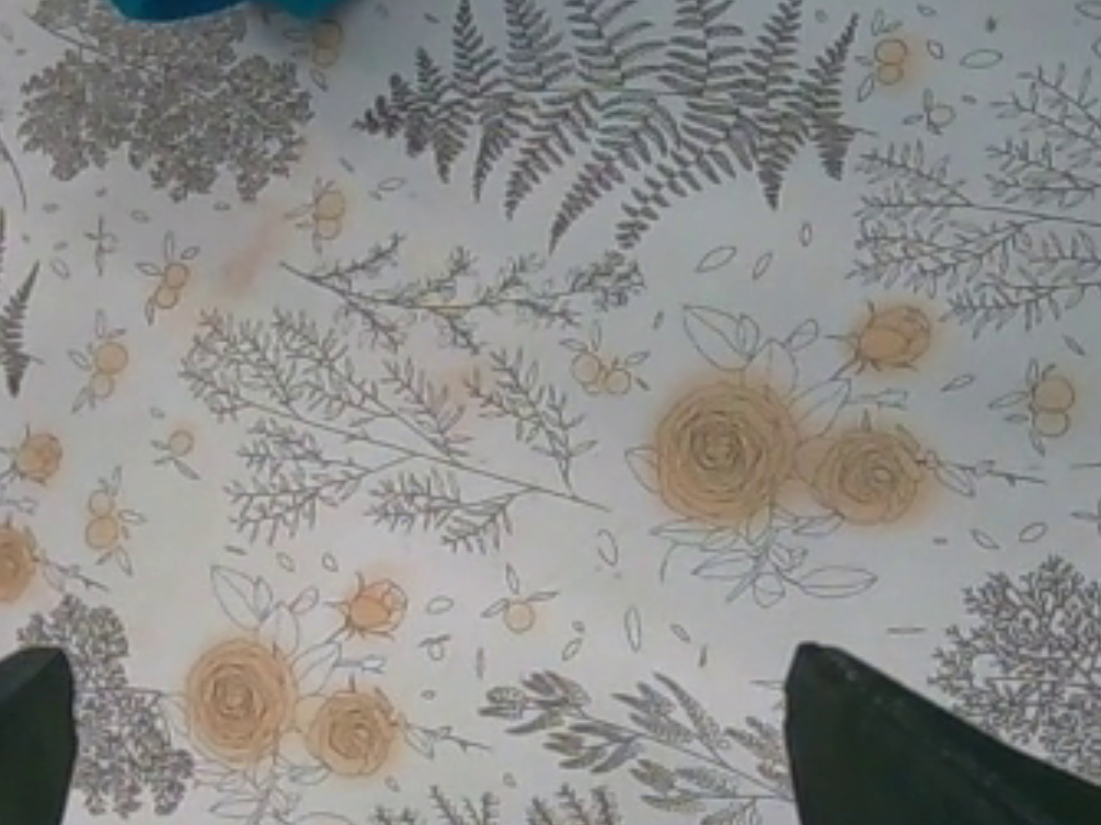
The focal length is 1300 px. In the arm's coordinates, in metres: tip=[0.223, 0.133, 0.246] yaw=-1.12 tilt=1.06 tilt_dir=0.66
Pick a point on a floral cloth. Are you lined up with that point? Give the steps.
Floral cloth: pixel (704, 202)
Where the gripper would land if lowered straight down: (725, 695)
Gap right in the image: about 0.000 m
Gap up in the image: about 0.144 m
Image right, in the arm's axes = (cos(yaw), sin(yaw)) = (cos(-1.12), sin(-1.12)) = (0.436, -0.900)
Image up, in the arm's axes = (-sin(yaw), cos(yaw)) = (0.900, 0.436)
Move = gap right * image right + gap up * image up = 0.000 * (0.436, -0.900) + 0.144 * (0.900, 0.436) = (0.130, 0.063) m
Goal = tip + move = (0.223, 0.133) + (0.130, 0.063) = (0.353, 0.196) m
Length of the move = sqrt(0.130^2 + 0.063^2) = 0.144 m
Lined up (within 0.02 m)? 0.144 >= 0.02, so no
